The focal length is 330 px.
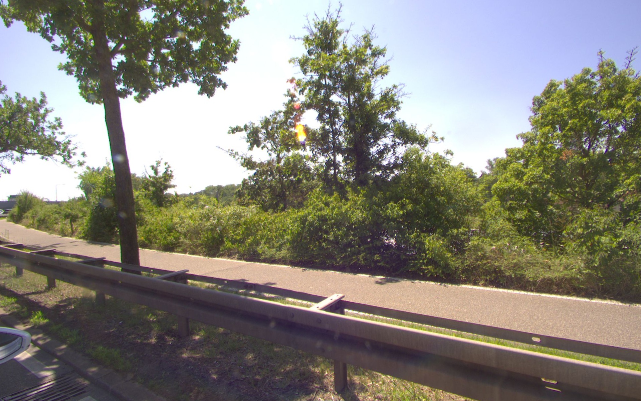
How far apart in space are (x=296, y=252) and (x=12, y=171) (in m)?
23.7

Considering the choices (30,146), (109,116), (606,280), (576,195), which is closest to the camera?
(606,280)

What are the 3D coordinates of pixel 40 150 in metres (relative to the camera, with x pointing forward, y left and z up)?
(11.81, 10.10, 1.95)

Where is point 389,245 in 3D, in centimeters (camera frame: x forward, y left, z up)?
(669, -139, -76)

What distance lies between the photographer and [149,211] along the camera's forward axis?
48.0ft

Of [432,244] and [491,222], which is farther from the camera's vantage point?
[491,222]

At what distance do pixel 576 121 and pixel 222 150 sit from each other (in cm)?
1408

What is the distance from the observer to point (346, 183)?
9974 millimetres

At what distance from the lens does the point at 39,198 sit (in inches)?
1163

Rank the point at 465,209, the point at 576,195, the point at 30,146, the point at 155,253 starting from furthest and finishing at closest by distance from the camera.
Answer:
the point at 30,146 → the point at 155,253 → the point at 576,195 → the point at 465,209

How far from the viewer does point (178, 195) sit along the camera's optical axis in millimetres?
20603

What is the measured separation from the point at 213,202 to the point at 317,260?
5.16m

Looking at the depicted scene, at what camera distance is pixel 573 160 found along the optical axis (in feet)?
20.2

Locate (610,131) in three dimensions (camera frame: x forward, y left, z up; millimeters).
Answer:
(6774, -5982, 1484)

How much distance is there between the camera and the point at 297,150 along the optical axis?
971 centimetres

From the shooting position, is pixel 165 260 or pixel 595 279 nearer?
pixel 595 279

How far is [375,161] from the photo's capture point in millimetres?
8174

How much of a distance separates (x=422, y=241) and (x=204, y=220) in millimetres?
6442

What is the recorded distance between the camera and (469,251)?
18.8 feet

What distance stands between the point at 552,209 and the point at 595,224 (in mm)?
2462

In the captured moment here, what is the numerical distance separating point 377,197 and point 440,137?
311 centimetres

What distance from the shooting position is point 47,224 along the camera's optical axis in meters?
19.3
